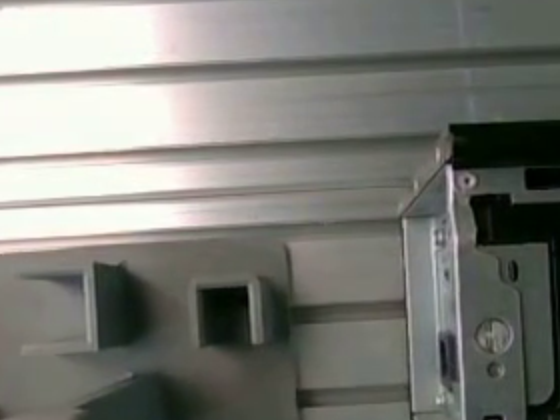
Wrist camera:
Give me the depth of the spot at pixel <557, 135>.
It's about 0.209 metres away.
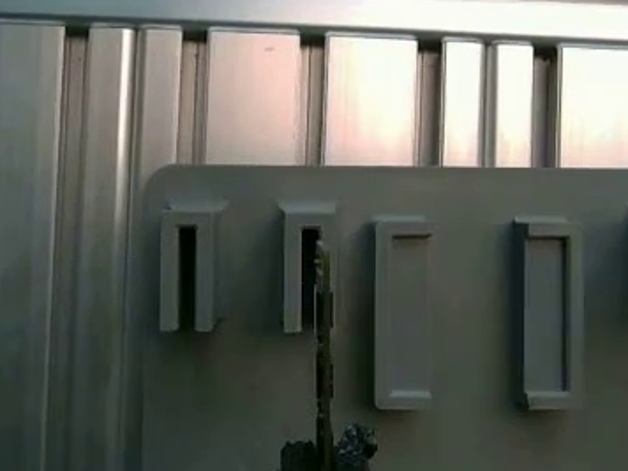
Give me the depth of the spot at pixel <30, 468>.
It's about 0.232 metres away.
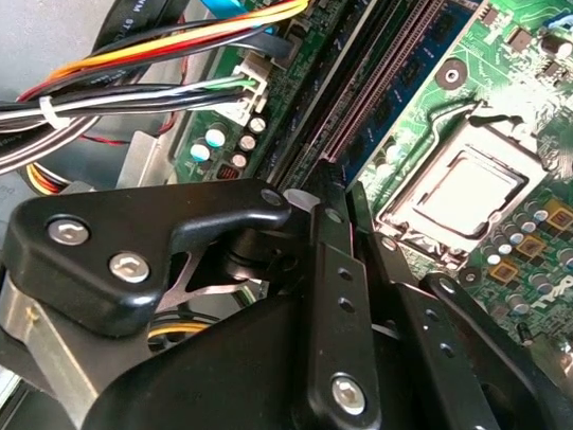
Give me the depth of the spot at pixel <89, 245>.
It's about 0.075 metres away.
